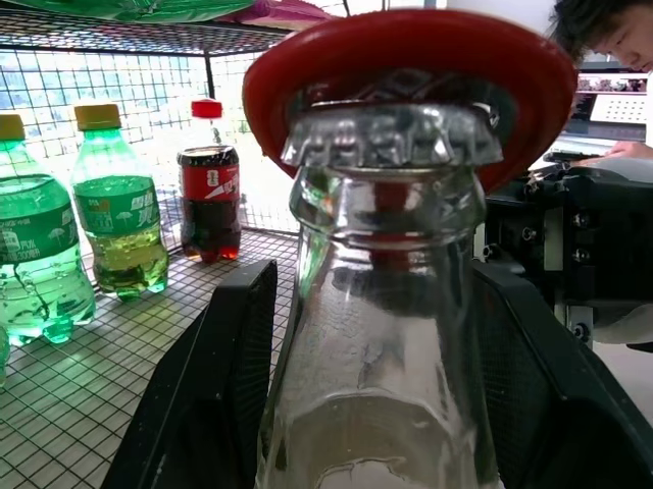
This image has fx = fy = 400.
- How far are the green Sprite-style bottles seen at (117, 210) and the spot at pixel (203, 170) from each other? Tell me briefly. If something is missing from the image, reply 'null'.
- 9.3 centimetres or so.
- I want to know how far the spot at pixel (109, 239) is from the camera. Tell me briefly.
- 31.7 centimetres.
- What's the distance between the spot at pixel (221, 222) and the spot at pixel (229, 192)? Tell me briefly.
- Somewhere around 3.2 centimetres.
